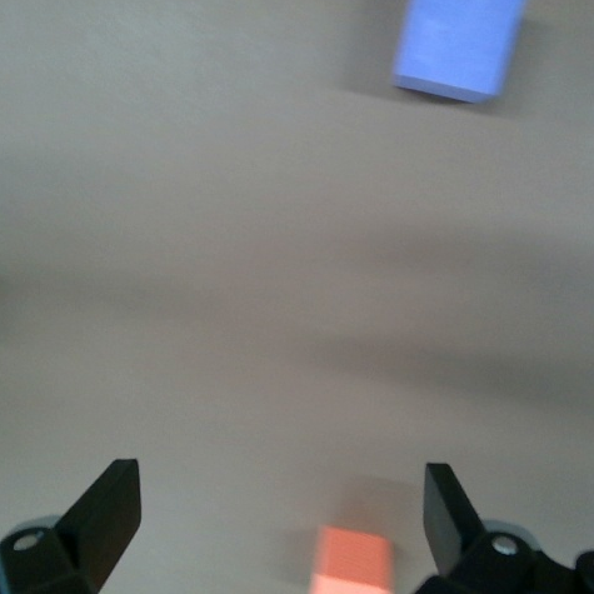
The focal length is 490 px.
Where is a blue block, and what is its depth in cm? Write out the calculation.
Position in the image: (458, 36)
Endpoints: (403, 27), (510, 51)
Size in the image = √((510 − 403)² + (51 − 27)²) = 110 px
True size ≈ 6.4 cm
Depth = focal length × true size ÷ size in the image = 490 × 6.4 ÷ 110 = 28.5 cm
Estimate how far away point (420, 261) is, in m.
0.375
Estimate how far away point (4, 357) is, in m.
0.441
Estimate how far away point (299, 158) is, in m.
0.360
